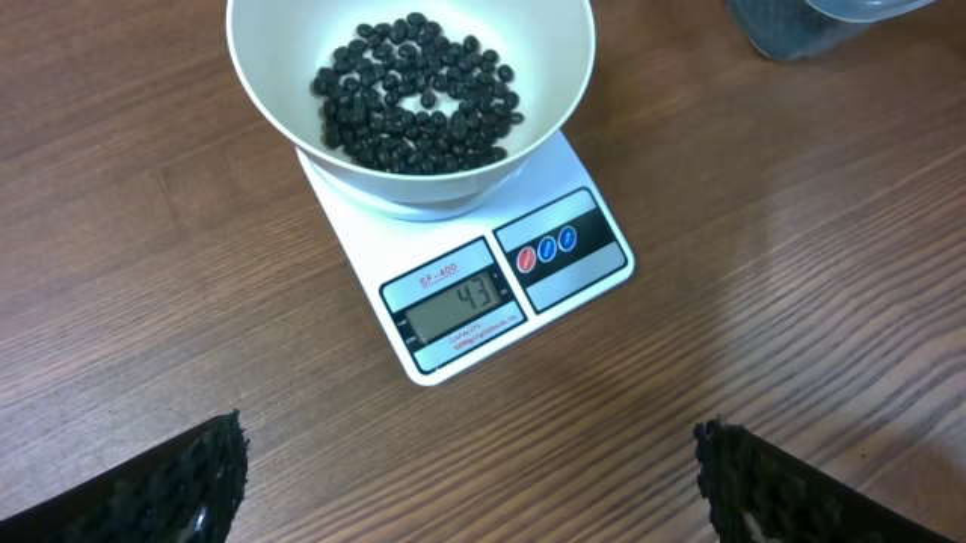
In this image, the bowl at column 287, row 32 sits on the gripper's left.
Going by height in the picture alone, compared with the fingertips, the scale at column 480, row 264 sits higher.
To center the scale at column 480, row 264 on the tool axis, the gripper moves 2 mm to the left and 47 mm down.
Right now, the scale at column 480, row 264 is 188 mm from the gripper tips.
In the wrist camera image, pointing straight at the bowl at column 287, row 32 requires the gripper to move up.
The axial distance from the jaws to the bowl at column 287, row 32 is 208 mm.
